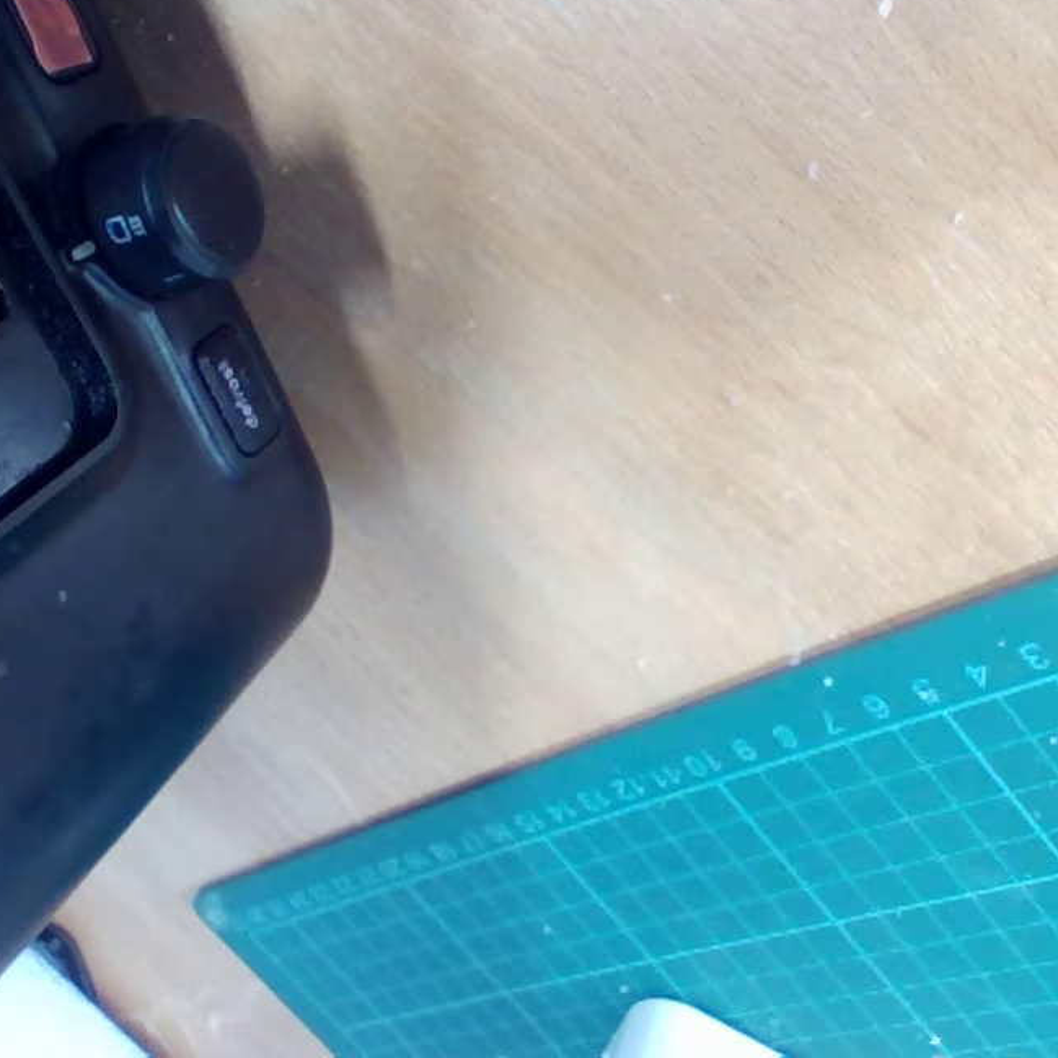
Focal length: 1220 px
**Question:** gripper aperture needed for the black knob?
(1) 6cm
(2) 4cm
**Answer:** (2)

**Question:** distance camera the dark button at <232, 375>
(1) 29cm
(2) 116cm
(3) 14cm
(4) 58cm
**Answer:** (1)

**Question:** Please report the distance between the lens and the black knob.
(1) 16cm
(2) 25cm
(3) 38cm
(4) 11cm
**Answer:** (2)

